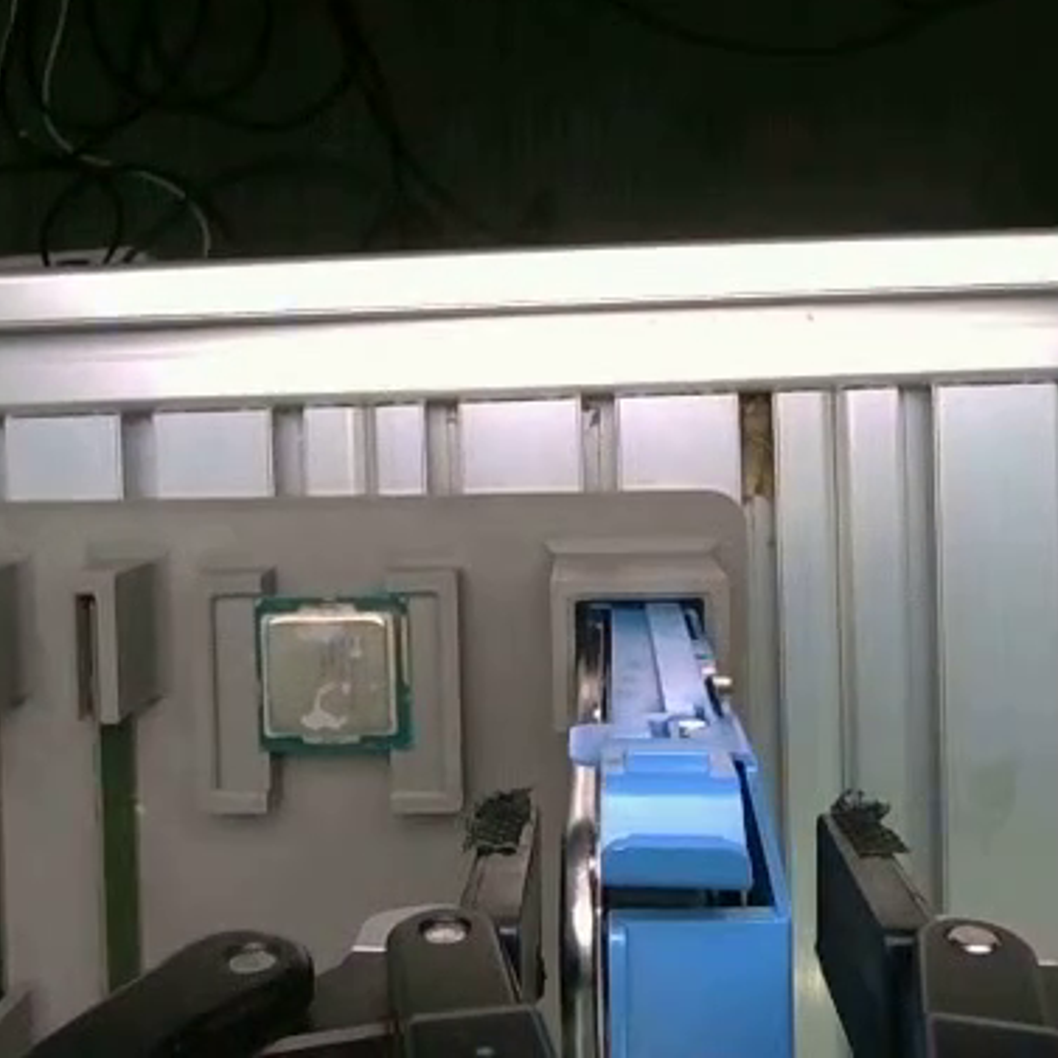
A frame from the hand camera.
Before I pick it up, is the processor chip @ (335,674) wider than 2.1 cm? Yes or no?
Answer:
yes
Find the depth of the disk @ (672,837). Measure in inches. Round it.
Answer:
approx. 5 in
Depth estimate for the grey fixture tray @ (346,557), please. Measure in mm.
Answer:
approx. 273 mm
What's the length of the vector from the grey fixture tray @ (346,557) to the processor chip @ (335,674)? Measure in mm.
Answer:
approx. 28 mm
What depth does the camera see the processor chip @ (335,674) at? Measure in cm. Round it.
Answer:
approx. 26 cm
